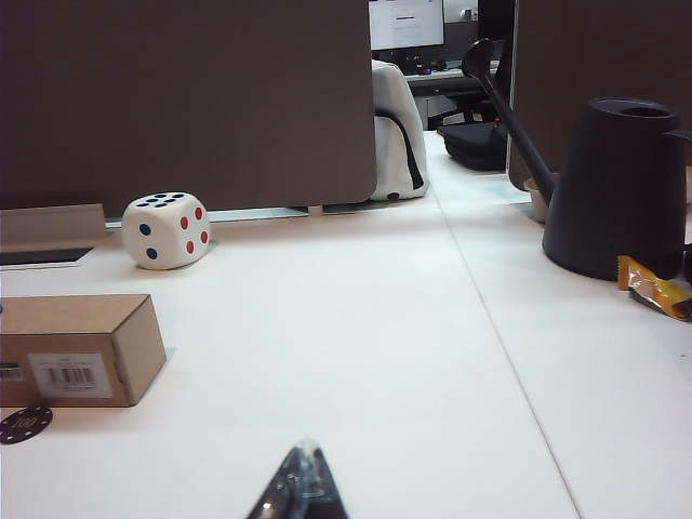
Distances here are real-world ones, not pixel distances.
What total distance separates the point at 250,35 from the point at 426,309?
45.3 cm

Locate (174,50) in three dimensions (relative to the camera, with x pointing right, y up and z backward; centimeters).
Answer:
(-24.6, 28.8, -68.6)

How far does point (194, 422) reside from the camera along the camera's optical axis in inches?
14.38

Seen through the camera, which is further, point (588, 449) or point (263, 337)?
point (263, 337)

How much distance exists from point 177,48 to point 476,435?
631 millimetres

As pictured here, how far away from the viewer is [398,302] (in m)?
0.51

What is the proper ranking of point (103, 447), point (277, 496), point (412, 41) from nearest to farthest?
point (277, 496) < point (103, 447) < point (412, 41)

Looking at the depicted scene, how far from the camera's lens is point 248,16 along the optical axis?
2.179ft

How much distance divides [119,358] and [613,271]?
18.66 inches

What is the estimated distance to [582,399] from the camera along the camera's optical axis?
36.0cm

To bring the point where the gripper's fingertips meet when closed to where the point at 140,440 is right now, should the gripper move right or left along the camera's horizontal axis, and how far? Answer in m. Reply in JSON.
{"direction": "left", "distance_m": 0.142}

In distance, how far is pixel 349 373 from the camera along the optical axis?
40.6 centimetres

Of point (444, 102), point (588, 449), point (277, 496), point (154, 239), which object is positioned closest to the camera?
point (277, 496)

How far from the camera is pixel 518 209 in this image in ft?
2.47

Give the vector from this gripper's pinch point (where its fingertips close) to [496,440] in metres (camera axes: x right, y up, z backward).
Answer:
(0.105, -0.084, -0.233)

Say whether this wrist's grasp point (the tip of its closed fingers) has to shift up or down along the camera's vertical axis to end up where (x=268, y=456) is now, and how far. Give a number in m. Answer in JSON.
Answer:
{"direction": "down", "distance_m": 0.095}

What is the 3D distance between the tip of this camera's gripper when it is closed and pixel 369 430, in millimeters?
264

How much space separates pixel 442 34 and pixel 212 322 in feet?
12.58

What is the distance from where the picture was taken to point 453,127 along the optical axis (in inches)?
43.22

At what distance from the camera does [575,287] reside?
51.5 centimetres

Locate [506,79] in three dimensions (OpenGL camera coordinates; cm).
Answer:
(24.1, 27.9, -77.1)

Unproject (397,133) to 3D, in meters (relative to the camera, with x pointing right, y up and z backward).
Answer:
(0.070, 0.195, -0.769)

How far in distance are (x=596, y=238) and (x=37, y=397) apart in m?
0.54

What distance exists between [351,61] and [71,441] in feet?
1.83

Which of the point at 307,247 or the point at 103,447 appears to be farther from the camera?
the point at 307,247

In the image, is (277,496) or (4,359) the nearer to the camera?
(277,496)

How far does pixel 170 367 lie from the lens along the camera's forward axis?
0.43m
